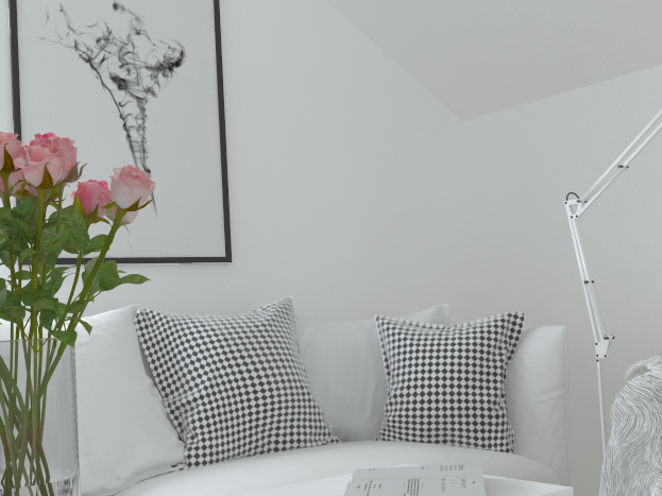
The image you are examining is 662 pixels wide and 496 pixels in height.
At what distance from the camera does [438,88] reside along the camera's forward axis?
384 cm

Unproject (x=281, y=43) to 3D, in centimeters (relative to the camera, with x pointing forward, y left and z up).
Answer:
(348, 18, 75)

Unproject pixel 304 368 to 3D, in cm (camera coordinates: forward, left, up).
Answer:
(278, 8, -35)

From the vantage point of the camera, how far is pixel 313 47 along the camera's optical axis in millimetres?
3568

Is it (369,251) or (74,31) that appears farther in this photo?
(369,251)

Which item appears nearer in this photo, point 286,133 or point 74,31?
point 74,31

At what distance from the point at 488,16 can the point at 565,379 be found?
1367mm

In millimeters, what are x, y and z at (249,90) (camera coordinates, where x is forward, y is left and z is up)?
(3387, 291, 561)

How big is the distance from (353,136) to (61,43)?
115 cm

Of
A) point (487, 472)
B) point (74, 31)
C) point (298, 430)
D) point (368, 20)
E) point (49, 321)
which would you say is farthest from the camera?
point (368, 20)

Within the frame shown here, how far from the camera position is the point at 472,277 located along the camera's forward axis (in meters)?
3.93

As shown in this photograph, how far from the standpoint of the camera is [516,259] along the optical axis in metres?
3.72

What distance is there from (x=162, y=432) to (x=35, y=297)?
1271 millimetres

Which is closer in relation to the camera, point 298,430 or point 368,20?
point 298,430

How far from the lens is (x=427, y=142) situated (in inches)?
152

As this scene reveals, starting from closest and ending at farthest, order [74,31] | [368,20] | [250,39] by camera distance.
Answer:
[74,31]
[250,39]
[368,20]

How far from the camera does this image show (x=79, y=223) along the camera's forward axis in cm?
141

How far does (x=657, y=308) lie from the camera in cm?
319

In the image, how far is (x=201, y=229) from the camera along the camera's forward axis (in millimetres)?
3216

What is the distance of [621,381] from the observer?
3310mm

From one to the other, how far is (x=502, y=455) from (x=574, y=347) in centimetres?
102

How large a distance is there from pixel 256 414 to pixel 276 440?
0.10 meters

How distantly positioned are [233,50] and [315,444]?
146cm
